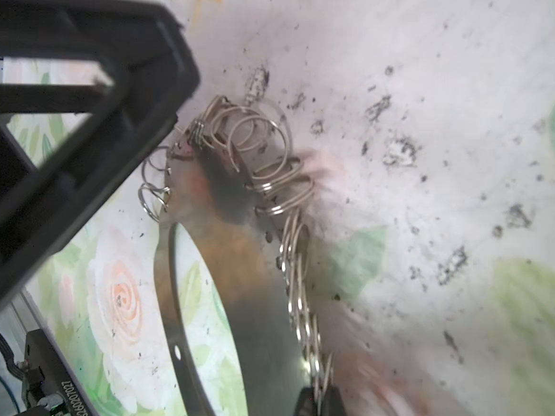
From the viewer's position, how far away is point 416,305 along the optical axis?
9.5 centimetres

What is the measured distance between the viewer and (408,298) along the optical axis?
3.84 inches

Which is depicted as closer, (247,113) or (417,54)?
(417,54)

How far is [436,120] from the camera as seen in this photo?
0.300 feet

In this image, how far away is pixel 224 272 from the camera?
152 millimetres

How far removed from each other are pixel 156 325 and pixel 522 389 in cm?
18.3

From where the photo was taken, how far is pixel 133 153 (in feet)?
0.21

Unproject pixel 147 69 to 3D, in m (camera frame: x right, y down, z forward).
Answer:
(-0.024, -0.024, 0.065)

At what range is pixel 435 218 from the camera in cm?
9.1

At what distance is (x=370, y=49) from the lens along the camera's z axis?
4.14 inches

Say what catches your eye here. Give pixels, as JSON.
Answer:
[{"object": "little silver wire rings", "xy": [281, 189]}]

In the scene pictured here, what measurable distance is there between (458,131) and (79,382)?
320mm

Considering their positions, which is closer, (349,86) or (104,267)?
(349,86)

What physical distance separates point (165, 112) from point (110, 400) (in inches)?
9.66

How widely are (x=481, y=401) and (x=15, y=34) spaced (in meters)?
0.13

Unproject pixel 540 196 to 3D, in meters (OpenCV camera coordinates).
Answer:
(0.068, -0.003, 0.074)

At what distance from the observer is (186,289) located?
0.18 m
